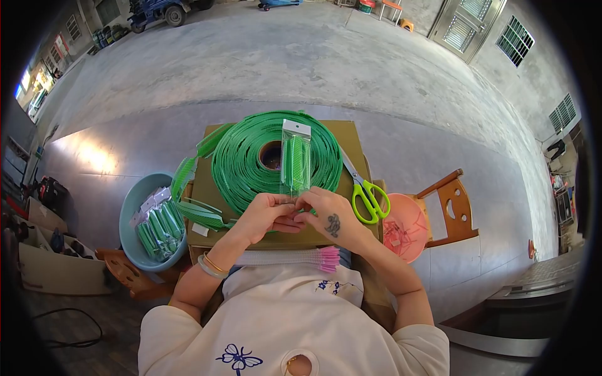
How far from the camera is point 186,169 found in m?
0.439

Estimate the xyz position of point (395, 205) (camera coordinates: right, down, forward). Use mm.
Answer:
(399, 67, 699)

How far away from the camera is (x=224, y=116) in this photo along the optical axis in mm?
1124

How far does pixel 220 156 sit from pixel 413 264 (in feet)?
3.458

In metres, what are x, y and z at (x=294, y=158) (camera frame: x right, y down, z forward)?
(-0.003, -0.062, 0.394)

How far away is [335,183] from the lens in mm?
403

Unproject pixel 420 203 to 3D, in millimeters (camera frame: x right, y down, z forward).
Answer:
(518, 60, 684)

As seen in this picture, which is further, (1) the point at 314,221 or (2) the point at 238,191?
(2) the point at 238,191

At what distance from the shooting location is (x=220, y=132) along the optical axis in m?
0.468

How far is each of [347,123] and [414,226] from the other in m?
0.455

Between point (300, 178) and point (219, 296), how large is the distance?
32.9 centimetres

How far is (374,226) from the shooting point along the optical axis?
1.387ft

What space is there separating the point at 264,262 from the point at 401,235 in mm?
536

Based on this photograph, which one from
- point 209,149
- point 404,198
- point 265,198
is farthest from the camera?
point 404,198

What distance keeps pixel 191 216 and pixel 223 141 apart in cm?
19.8

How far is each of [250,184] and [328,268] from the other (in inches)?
9.46

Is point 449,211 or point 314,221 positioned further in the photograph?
point 449,211

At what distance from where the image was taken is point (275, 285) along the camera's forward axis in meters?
0.308

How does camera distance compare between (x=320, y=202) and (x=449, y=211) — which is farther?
(x=449, y=211)

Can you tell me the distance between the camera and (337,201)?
0.946 ft

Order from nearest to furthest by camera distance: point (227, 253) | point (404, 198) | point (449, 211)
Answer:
point (227, 253)
point (449, 211)
point (404, 198)

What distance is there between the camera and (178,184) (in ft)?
1.350

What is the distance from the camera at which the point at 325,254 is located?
1.271 feet
